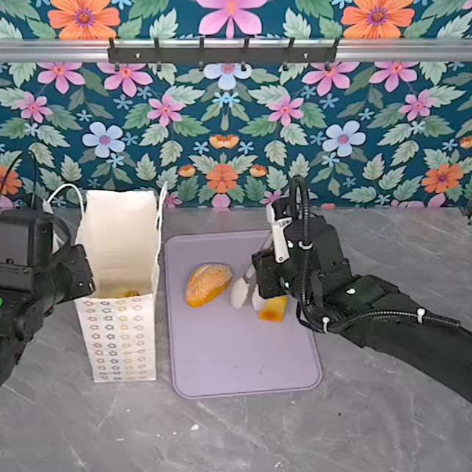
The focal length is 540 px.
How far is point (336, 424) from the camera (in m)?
0.921
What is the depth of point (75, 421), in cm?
93.2
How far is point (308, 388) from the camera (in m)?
0.946
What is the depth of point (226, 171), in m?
1.190
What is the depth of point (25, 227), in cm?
56.3
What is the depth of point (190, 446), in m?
0.899
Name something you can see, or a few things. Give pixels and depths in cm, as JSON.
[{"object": "oval brown bread roll", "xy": [205, 282], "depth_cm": 104.1}, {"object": "black hook rail", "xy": [156, 54], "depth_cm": 93.7}]
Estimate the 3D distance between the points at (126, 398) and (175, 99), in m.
0.574
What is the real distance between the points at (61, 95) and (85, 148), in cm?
13.0
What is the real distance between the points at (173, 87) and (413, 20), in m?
0.438
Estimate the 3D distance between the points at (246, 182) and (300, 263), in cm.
55.2
